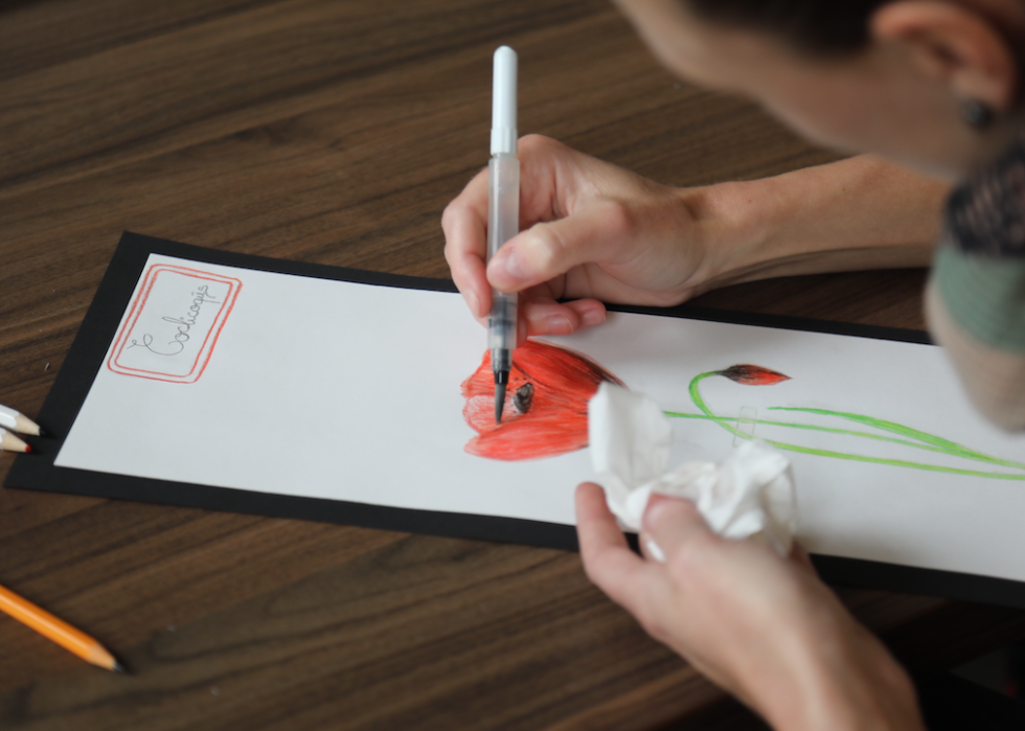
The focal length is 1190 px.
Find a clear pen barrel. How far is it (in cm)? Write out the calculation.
Position in the image: (496, 240)
Opposite edges: (502, 369), (504, 154)
Size in pixels = √((504 - 502)² + (369 - 154)²) = 215 px
Actual size ≈ 8.5 cm
Depth = focal length · actual size / size in pixels = 1190 · 8.5 / 215 = 47.0 cm
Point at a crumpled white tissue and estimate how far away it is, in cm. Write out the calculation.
Position in the image: (707, 485)
Opposite edges: (588, 429), (795, 521)
Size in pixels = √((795 - 588)² + (521 - 429)²) = 227 px
Actual size ≈ 7.5 cm
Depth = focal length · actual size / size in pixels = 1190 · 7.5 / 227 = 39.3 cm
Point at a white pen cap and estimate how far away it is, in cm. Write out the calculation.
Position in the image: (503, 101)
Opposite edges: (503, 152), (505, 46)
Size in pixels = √((505 - 503)² + (152 - 46)²) = 106 px
Actual size ≈ 4.2 cm
Depth = focal length · actual size / size in pixels = 1190 · 4.2 / 106 = 47.2 cm
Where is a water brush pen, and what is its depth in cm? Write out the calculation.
Position in the image: (503, 215)
Opposite edges: (500, 419), (503, 46)
Size in pixels = √((503 - 500)² + (419 - 46)²) = 373 px
Actual size ≈ 14.8 cm
Depth = focal length · actual size / size in pixels = 1190 · 14.8 / 373 = 47.2 cm
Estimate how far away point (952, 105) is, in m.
0.327
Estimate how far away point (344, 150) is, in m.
0.538
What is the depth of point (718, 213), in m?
0.495
